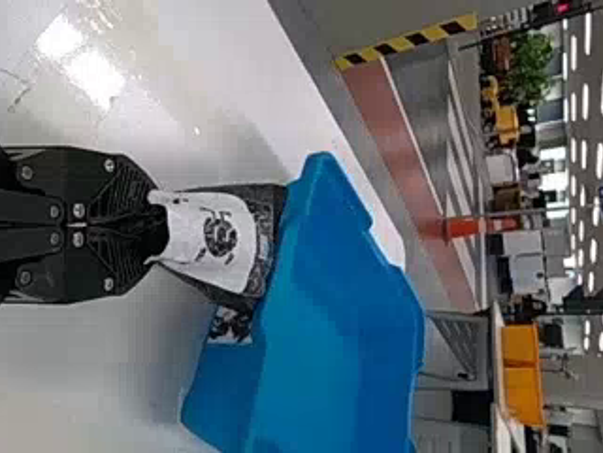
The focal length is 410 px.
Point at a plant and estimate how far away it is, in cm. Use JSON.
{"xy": [532, 55], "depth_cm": 845.5}
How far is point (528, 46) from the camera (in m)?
8.461
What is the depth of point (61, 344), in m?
0.204
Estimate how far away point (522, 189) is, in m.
8.568
